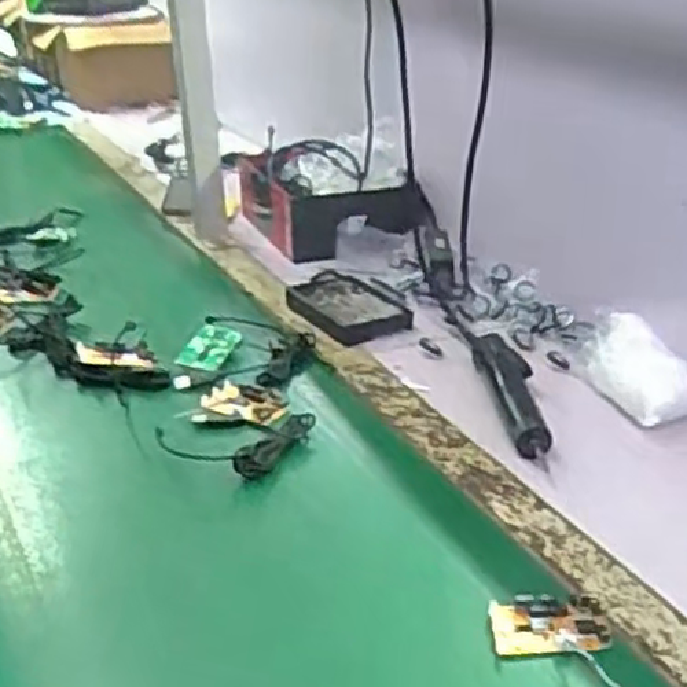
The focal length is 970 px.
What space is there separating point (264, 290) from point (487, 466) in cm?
52.6

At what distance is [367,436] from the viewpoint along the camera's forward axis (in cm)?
90.8

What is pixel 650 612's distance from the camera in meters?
0.652

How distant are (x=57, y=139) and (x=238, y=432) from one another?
158.1cm

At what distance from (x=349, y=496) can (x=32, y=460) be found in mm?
307

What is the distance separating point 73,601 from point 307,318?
0.535 m

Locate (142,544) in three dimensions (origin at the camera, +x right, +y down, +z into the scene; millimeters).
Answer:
(-159, 162, 777)

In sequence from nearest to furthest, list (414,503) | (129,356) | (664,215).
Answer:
(414,503)
(129,356)
(664,215)

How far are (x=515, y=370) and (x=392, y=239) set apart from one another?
0.432 m

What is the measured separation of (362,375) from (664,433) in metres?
0.315

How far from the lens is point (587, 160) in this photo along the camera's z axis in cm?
127.3

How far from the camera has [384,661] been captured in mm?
632

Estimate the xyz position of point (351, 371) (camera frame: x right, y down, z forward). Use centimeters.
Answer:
(0.9, 3.1, 102.7)

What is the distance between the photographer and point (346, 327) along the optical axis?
1118 mm

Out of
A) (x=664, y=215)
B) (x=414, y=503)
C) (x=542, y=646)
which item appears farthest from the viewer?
(x=664, y=215)

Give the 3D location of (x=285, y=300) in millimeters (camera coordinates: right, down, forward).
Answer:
(-71, -52, 1232)

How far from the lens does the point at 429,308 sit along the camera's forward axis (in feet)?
3.888

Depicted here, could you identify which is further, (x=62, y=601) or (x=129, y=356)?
(x=129, y=356)

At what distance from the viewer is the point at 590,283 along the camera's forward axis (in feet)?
4.467

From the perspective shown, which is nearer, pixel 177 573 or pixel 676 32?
pixel 177 573

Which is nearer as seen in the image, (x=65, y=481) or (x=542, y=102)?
(x=65, y=481)

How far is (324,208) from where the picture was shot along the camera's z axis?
1386 mm

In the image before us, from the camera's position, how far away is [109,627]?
69.0 cm
